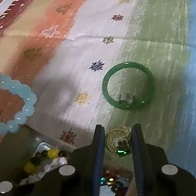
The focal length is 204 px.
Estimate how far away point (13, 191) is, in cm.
6.3
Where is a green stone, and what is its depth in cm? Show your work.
Location: (118, 140)
Edge pixels: (118, 127), (118, 155)
Size in the image = 155 - 127 = 28 px
Actual size ≈ 1.8 cm
Depth = focal length × actual size / size in the image = 204 × 1.8 / 28 = 13.1 cm
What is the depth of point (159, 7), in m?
0.377
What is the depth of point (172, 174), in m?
0.076
